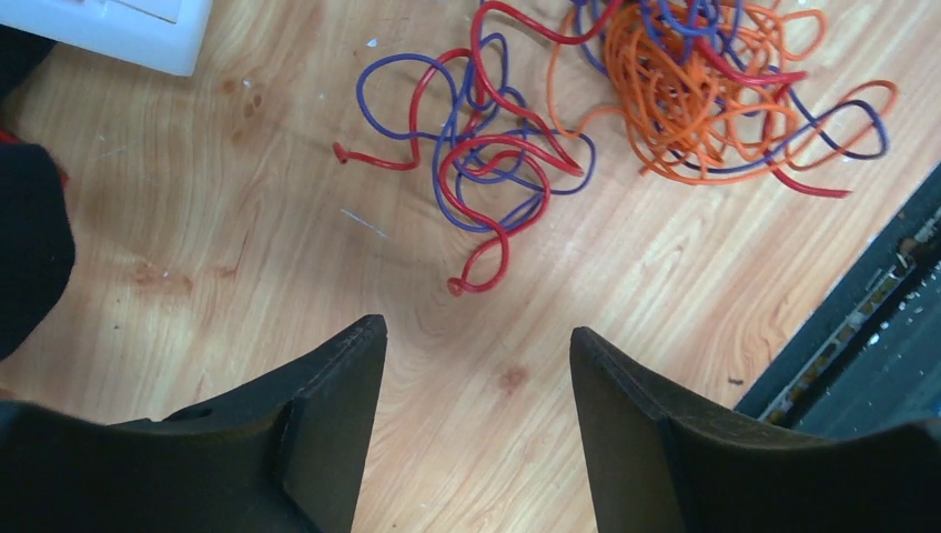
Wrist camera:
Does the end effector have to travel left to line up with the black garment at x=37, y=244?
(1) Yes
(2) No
(1) Yes
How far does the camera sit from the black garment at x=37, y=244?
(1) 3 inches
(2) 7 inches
(1) 3 inches
